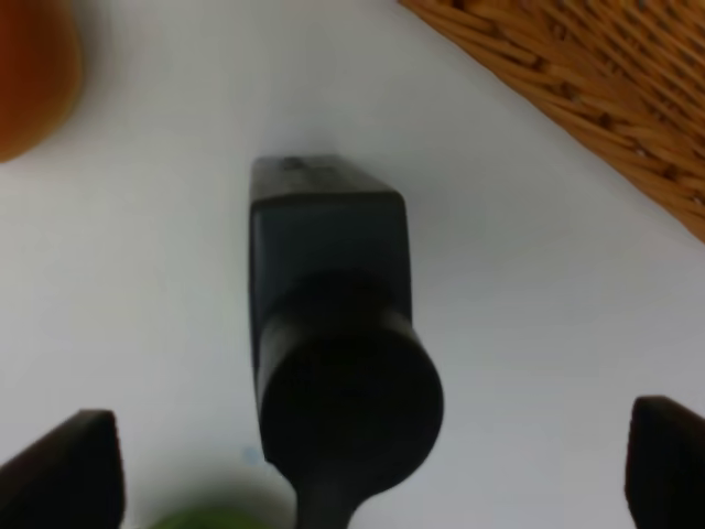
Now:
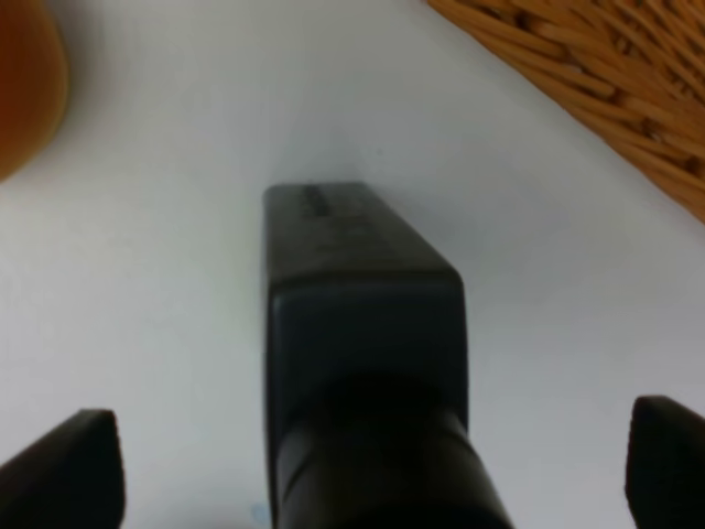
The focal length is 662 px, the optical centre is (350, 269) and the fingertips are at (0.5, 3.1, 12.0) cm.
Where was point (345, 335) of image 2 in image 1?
[312, 243]
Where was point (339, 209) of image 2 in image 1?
[314, 167]
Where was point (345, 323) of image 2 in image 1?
[311, 233]
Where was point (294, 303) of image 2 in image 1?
[271, 217]
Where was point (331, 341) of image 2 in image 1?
[301, 247]
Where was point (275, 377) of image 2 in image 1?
[256, 276]
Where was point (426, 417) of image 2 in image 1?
[376, 307]
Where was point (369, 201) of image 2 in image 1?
[342, 165]
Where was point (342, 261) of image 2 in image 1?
[309, 189]
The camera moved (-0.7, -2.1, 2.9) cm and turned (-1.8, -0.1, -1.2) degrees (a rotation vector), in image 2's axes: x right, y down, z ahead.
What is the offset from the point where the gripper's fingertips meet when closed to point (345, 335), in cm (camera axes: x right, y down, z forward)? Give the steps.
Same point in image 1: (312, 243)
Lens distortion: small
Without the rotation = (312, 243) rotated by (1.8, 0.1, 1.2) degrees = (314, 221)
Shift in y = 221 - 335 = -114 px
Pixels from centre = 221 - 269 = -48 px
Depth = (focal length × move down - pixels from centre × move ahead) / shift = (662 × (-2.1) - (-48) × 2.9) / (-114) = (-1390.2 - (-139.2)) / (-114) = -1251 / (-114) = 11.0 cm
Right of the camera = (x - centre x) × depth / focal length = (345 - 350) × 11.0 / 662 = -0.1 cm
Down from the camera = (y - centre y) × depth / focal length = (335 - 269) × 11.0 / 662 = 1.1 cm
Offset = (right, down, depth) - fingertips = (-0.1, 1.1, 11.0) - (0.5, 3.1, 12.0) = (-0.6, -2.0, -1.0) cm
Between the fingers? no
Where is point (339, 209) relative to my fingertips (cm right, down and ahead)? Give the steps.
Same point in image 1: (314, 167)
Lens distortion: small
Without the rotation = (314, 167) rotated by (1.8, 0.1, 1.2) degrees = (317, 145)
Shift in y = 145 - 209 = -64 px
Pixels from centre = 145 - 269 = -124 px
Depth = (focal length × move down - pixels from centre × move ahead) / shift = (662 × (-2.1) - (-124) × 2.9) / (-64) = (-1390.2 - (-359.6)) / (-64) = -1030.6 / (-64) = 16.1 cm
Right of the camera = (x - centre x) × depth / focal length = (339 - 350) × 16.1 / 662 = -0.3 cm
Down from the camera = (y - centre y) × depth / focal length = (209 - 269) × 16.1 / 662 = -1.5 cm
Offset = (right, down, depth) - fingertips = (-0.3, -1.5, 16.1) - (0.5, 3.1, 12.0) = (-0.8, -4.6, 4.1) cm
Between the fingers? no
